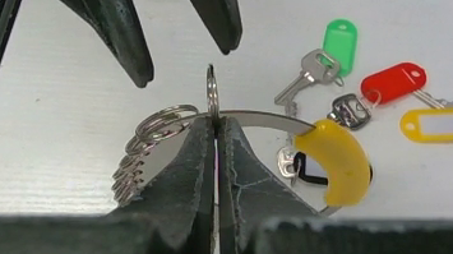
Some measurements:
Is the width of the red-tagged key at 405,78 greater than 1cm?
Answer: yes
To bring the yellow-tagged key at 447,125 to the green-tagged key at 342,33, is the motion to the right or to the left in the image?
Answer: left
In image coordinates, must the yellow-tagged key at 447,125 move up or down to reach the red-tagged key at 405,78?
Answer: up
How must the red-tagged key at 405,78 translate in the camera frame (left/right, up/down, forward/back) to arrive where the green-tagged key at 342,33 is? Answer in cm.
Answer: 3.7cm to the left, then 3.1cm up, then 2.0cm forward
